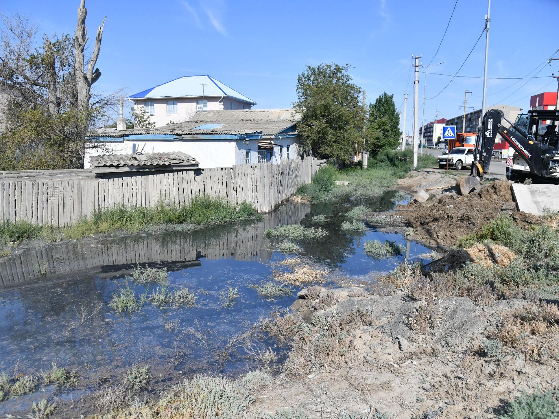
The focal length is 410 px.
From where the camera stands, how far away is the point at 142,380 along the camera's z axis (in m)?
4.49

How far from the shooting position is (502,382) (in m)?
3.93

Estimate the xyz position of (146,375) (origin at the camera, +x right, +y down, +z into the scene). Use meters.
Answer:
(-1.52, 1.89, 4.62)

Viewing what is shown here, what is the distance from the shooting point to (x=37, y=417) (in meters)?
3.76

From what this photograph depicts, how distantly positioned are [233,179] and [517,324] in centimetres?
1137

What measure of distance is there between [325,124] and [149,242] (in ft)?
65.1

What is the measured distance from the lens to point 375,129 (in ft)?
124

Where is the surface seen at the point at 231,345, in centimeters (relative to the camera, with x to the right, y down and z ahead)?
(-64, 181, 543)

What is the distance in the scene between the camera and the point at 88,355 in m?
5.04

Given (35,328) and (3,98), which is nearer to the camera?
(35,328)

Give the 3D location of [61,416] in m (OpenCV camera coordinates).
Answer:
(-2.12, 2.01, 3.91)

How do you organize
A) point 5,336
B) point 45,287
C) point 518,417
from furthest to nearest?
point 45,287 > point 5,336 > point 518,417

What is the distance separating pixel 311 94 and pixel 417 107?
28.3ft

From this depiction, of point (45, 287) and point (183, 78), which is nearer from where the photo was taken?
point (45, 287)

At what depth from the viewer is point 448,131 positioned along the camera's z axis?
2899cm

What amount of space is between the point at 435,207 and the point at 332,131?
1558cm

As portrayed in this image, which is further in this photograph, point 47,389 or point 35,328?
point 35,328

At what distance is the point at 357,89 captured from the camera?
31.0m

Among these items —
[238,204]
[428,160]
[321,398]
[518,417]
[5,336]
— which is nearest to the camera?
[518,417]

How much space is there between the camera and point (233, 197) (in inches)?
595

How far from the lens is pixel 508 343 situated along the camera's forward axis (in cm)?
455

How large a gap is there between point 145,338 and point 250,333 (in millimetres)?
1437

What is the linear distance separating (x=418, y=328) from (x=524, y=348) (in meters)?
1.25
